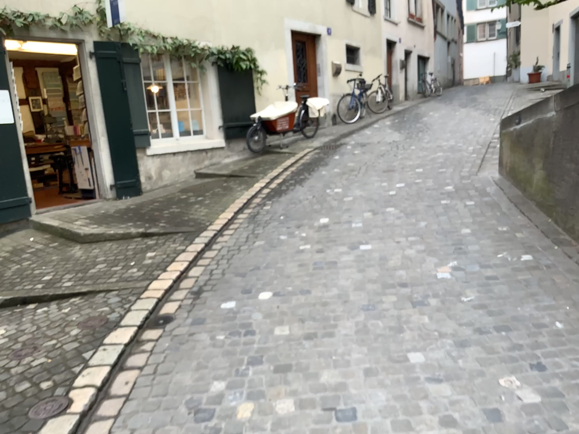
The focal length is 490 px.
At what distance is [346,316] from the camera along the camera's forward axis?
3109mm

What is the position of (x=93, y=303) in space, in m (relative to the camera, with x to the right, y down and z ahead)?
(-1.46, 0.65, 3.71)

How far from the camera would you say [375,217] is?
16.2 ft

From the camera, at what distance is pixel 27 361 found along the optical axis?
2914 mm

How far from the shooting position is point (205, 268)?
4.25m

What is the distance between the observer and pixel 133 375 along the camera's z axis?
2.72 metres

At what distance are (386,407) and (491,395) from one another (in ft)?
1.57

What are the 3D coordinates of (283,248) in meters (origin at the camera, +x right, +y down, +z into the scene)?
(-0.02, 0.29, 4.48)

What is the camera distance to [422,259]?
379 centimetres

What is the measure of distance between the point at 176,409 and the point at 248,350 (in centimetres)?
59

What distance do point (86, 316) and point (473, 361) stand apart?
8.43 ft

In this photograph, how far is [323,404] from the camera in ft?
7.51

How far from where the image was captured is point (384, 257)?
12.9ft

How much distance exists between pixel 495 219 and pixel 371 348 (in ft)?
7.57

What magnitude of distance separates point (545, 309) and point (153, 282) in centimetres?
282

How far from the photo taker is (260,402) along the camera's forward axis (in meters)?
2.36

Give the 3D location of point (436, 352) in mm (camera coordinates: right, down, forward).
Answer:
(811, 723, 2596)

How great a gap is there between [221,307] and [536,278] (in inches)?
85.0
